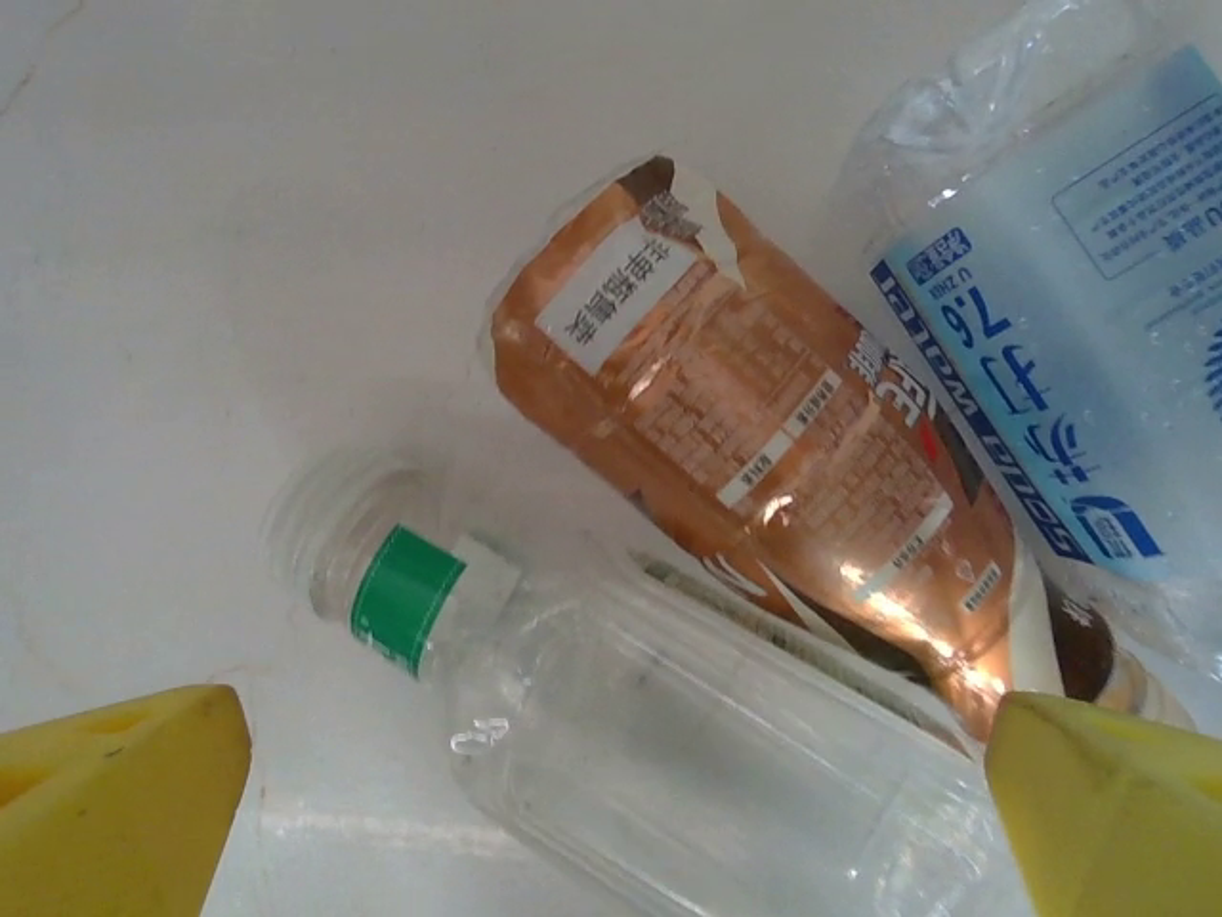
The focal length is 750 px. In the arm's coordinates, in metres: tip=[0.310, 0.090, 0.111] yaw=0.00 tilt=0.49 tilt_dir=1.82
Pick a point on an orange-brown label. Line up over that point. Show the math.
Orange-brown label: at (764, 459)
Spot straight below the gripper: (651, 631)
Offset right in the picture ≈ 0.020 m
Offset up in the picture ≈ 0.034 m
Picture right, in the arm's axes = (cos(yaw), sin(yaw)) = (cos(0.00), sin(0.00)) = (1.000, 0.000)
Picture up, in the arm's axes = (-sin(yaw), cos(yaw)) = (0.000, 1.000)
Move = offset right × picture right + offset up × picture up = 0.020 × (1.000, 0.000) + 0.034 × (0.000, 1.000) = (0.020, 0.034) m
Goal = tip + move = (0.310, 0.090) + (0.020, 0.034) = (0.330, 0.124) m
Distance to move = √(0.020² + 0.034²) = 0.039 m
Lined up already (within 0.02 m)? 0.039 ≥ 0.02, so no
